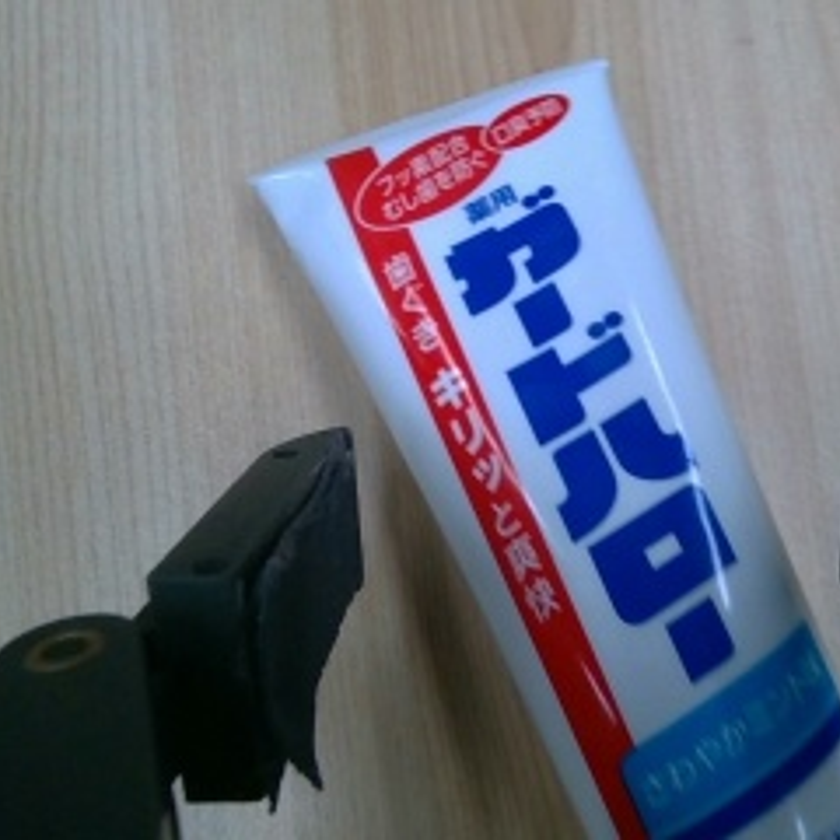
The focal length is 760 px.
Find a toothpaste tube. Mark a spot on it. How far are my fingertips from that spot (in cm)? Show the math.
Where the fingertips would meet: at (597, 463), depth ≈ 11.2 cm
Toothpaste tube: at (568, 456), depth ≈ 10.2 cm
Forward = object depth − fingertip depth = 10.2 − 11.2 = -1.0 cm
Right of the fingertips ≈ -0.5 cm
Down from the fingertips ≈ -0.2 cm
Total distance = √(forward² + right² + down²) = √((-1.0)² + (-0.5)² + (-0.2)²) = 1.1 cm
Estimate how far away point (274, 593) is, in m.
0.07
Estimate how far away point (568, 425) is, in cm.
10.2
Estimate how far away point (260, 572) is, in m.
0.07
